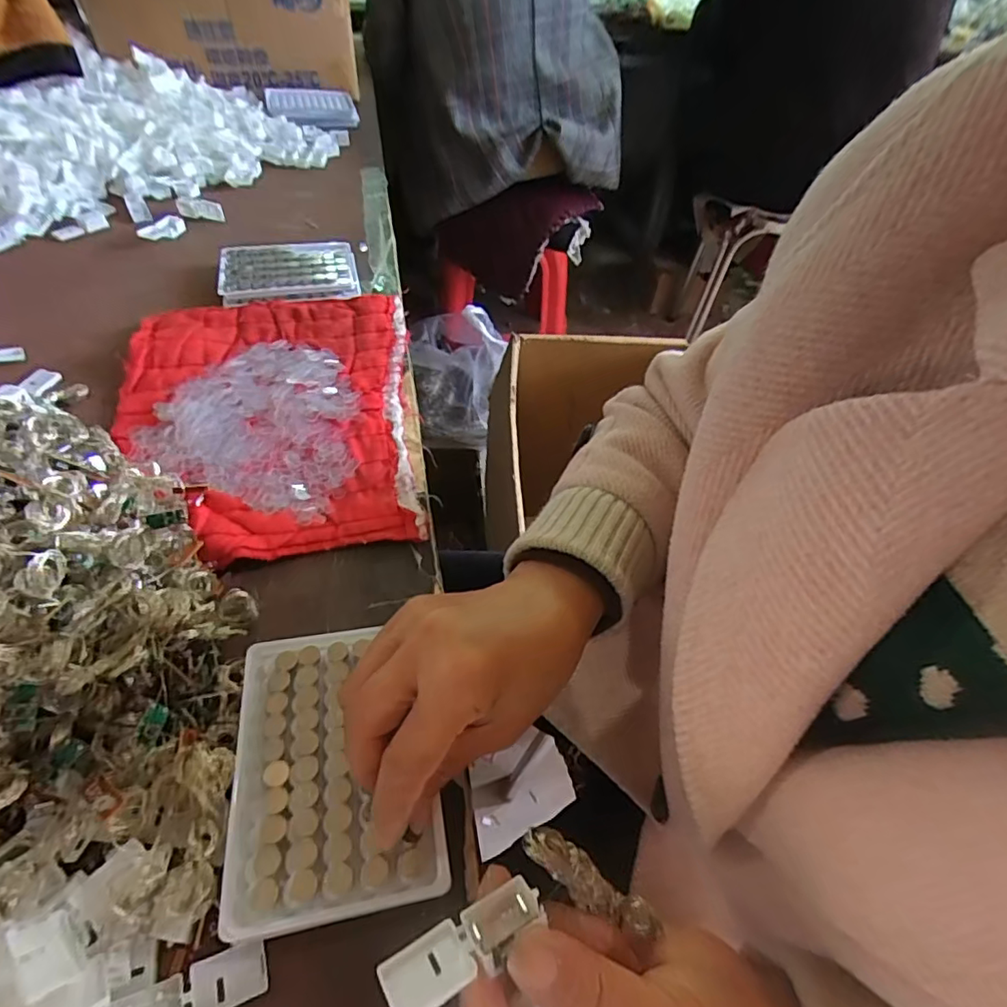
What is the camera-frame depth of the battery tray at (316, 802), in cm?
26.8
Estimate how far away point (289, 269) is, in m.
0.560
